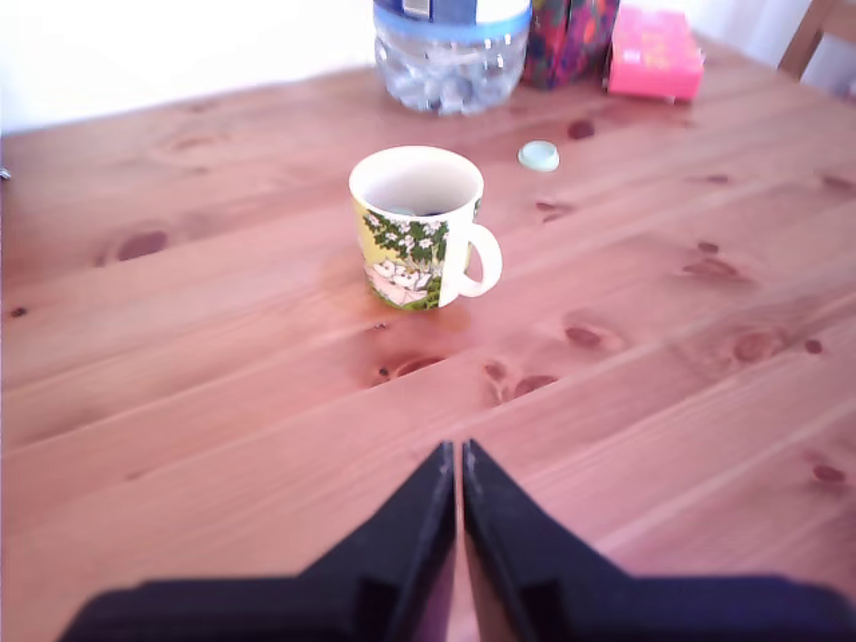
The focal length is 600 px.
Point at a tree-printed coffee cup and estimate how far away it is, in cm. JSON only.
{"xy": [417, 194], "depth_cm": 41.6}
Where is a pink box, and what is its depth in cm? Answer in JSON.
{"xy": [658, 60], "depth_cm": 62.5}
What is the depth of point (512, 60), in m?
0.582
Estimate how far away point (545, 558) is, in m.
0.080
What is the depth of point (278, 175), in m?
0.519
